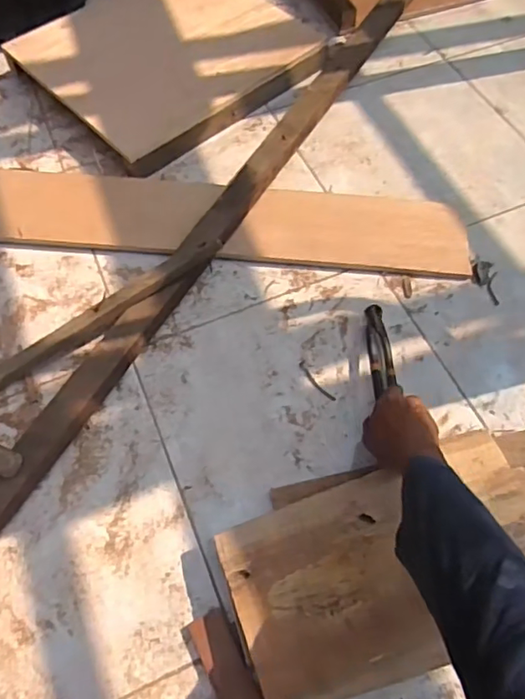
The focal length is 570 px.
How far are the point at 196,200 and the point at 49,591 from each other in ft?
2.022

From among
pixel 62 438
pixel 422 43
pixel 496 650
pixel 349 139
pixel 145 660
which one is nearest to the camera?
pixel 496 650

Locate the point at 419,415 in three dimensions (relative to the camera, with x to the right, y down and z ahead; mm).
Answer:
(184, 77, 665)

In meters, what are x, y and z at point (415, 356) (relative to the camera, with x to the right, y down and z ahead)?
(0.221, 0.009, 0.813)

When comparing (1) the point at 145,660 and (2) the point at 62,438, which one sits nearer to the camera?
(1) the point at 145,660

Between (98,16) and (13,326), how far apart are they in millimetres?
684

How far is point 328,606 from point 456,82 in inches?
39.91

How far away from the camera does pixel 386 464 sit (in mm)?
671

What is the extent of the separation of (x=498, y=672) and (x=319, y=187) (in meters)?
0.794

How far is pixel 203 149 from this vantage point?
3.367 feet

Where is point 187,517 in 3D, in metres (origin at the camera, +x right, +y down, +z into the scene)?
(-0.091, 0.205, 0.710)

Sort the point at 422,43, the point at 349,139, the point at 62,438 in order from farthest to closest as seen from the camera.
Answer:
the point at 422,43 → the point at 349,139 → the point at 62,438

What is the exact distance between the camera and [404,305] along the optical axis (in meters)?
0.852

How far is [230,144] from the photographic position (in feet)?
3.381

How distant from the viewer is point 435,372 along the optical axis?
2.632 ft

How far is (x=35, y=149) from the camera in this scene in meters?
1.031

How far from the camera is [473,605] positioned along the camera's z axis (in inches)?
15.65

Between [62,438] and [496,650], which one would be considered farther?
[62,438]

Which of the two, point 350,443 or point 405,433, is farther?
point 350,443

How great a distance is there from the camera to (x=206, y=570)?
2.232 ft

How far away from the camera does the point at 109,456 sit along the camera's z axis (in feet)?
2.457

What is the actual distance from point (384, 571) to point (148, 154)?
2.421ft

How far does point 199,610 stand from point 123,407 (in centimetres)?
27.6
